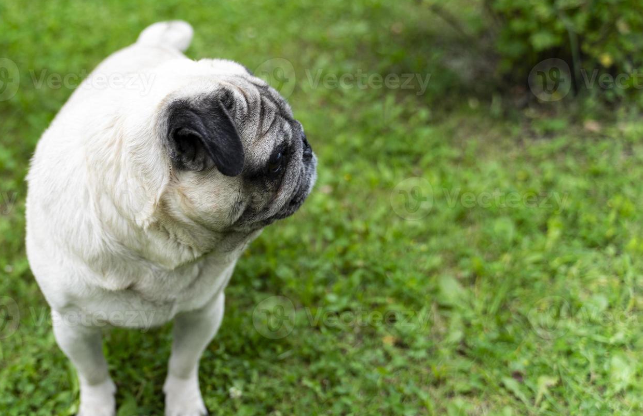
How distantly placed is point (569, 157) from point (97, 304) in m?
3.81

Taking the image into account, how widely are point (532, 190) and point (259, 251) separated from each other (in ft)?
6.75

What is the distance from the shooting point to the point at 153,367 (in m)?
3.37

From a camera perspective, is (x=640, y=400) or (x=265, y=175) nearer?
(x=265, y=175)

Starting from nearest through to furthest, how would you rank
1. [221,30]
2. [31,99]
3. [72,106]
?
[72,106] < [31,99] < [221,30]

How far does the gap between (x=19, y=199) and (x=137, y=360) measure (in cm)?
171

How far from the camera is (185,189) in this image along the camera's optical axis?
2.13m

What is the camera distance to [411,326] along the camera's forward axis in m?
3.63

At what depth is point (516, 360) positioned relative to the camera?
345cm

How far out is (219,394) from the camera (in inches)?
127

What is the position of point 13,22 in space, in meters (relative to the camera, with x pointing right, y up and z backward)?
(-3.06, 1.85, -6.10)

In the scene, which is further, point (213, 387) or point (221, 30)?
point (221, 30)

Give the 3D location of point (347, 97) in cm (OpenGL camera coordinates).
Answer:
(23, 99, -547)

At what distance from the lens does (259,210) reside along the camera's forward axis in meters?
2.30

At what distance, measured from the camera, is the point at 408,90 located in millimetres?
5559

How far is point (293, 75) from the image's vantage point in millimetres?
5741

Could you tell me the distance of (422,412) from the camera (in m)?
3.22

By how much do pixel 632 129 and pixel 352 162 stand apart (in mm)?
2303

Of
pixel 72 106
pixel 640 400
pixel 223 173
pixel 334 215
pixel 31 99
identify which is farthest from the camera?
pixel 31 99

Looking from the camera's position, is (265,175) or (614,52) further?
(614,52)

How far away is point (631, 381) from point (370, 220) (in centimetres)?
188

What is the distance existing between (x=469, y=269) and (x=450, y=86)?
216 centimetres

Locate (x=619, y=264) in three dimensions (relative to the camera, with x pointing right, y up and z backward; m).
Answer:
(1.94, -0.37, -3.99)
